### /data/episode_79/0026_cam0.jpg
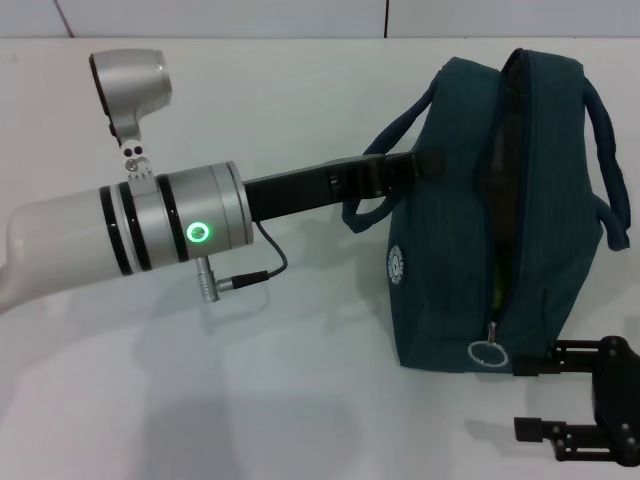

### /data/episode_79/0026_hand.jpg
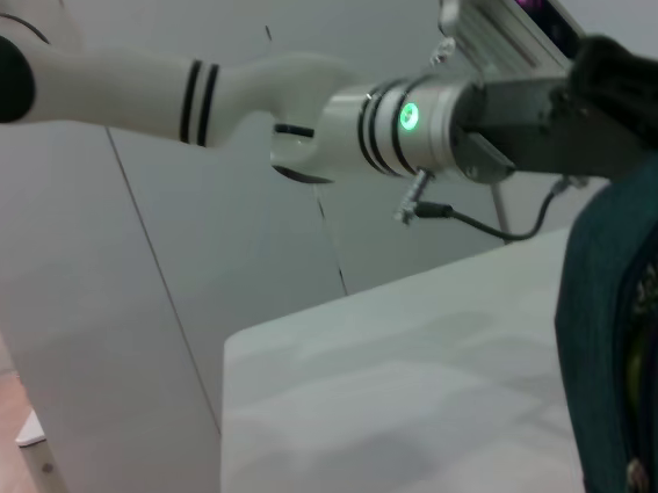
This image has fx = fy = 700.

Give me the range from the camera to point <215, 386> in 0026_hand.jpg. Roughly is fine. 5 ft
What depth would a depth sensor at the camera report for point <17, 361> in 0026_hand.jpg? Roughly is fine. 5 ft
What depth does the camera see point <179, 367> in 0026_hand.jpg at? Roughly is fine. 5 ft
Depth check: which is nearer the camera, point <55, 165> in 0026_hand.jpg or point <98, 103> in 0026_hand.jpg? point <98, 103> in 0026_hand.jpg
